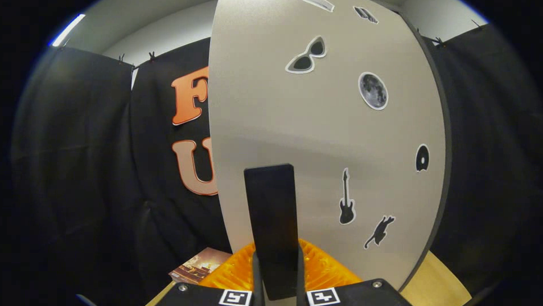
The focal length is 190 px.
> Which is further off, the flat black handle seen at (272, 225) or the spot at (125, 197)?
the spot at (125, 197)
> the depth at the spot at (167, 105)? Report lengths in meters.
0.825 m, roughly.
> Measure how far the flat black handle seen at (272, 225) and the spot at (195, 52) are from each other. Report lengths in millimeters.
Somewhere around 1072 mm.
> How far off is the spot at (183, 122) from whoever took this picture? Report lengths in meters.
Its depth is about 0.797 m.
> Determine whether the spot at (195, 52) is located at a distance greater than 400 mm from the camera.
Yes
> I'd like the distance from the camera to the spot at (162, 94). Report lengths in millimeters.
That's 837 mm.
